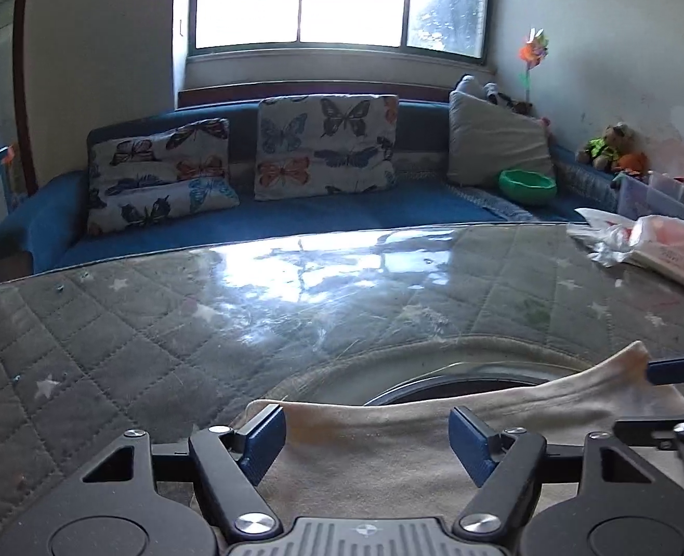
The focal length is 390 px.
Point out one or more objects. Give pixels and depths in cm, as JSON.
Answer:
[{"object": "cream garment", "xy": [392, 463], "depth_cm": 17.7}, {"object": "plush toy", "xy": [608, 149], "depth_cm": 154.1}, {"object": "quilted worktop", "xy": [132, 318], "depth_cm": 28.2}]

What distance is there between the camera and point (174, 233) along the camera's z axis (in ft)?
3.974

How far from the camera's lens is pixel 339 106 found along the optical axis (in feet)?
5.037

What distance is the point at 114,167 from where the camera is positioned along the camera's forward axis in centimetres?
133.8

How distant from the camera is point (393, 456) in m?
0.181

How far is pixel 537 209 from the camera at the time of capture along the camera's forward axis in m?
1.476

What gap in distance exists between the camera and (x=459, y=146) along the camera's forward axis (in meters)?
1.696

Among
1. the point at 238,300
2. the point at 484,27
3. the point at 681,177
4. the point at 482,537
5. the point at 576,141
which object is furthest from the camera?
the point at 484,27

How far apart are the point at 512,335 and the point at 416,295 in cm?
8.5

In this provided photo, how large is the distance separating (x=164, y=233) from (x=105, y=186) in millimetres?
432

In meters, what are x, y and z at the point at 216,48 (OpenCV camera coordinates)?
(-0.792, -1.437, 2.018)

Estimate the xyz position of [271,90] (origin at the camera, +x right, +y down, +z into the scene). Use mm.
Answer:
(-378, -975, 1827)

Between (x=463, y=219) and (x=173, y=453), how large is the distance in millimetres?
1384

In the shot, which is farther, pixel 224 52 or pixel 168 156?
pixel 224 52

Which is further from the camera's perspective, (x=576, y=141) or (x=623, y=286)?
(x=576, y=141)

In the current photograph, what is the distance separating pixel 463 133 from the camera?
5.535ft

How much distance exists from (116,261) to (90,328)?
0.387ft

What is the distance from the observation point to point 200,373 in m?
0.232
